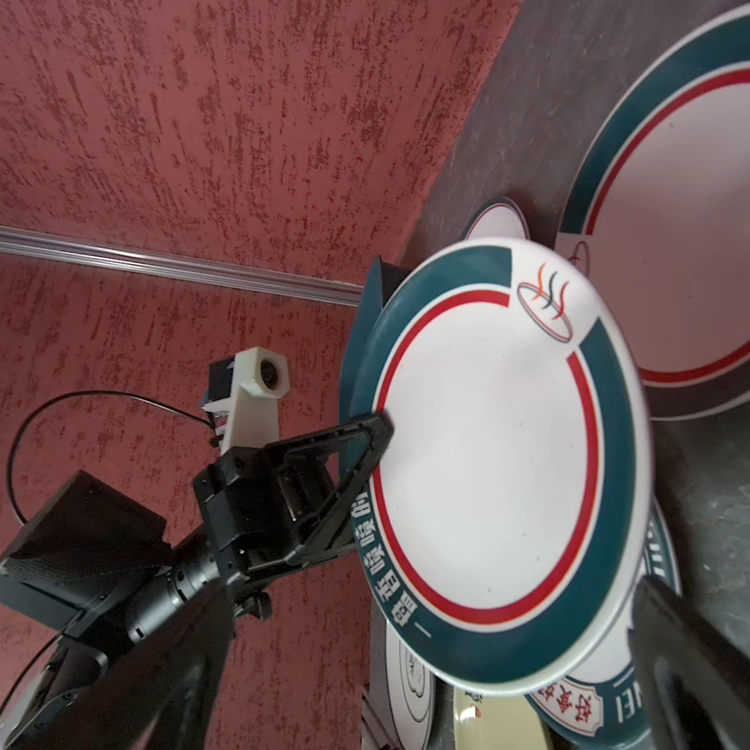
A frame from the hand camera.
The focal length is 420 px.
**Question:** L/R offset to the lettered teal-rimmed plate at 501,511 from the tips?
**Answer:** 35 millimeters to the right

**Question:** How far should the end effector advance along its axis to be level with the lettered teal-rimmed plate at 501,511?
**Answer:** 75 millimeters

